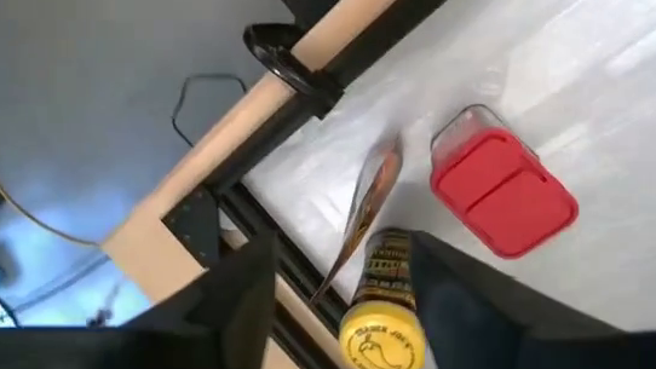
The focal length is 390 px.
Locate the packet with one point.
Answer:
(368, 208)

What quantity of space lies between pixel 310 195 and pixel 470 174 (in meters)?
0.147

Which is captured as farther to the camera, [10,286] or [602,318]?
[10,286]

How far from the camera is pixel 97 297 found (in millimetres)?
1652

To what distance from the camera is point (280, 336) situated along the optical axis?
357 mm

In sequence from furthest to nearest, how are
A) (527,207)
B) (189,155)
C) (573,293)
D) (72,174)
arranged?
(72,174)
(189,155)
(573,293)
(527,207)

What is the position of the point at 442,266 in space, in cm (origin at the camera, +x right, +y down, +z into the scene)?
(2.4, 1.7, 8.3)

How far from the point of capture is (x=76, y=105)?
1.350 metres

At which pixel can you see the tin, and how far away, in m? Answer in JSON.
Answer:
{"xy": [502, 197], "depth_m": 0.202}

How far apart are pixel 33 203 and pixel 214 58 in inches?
43.12

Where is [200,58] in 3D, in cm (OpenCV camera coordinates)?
(-38.8, -38.2, 117.1)

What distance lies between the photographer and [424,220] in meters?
0.304

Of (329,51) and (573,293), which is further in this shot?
(573,293)

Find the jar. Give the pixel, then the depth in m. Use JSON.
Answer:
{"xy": [381, 323], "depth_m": 0.215}

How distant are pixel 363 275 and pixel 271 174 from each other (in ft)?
0.380

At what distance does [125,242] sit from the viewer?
0.387 meters

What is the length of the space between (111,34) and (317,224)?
1.237 meters

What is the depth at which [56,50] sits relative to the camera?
1.296 meters

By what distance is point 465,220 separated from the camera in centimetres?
21.2

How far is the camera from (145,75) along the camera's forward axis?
1.240 m
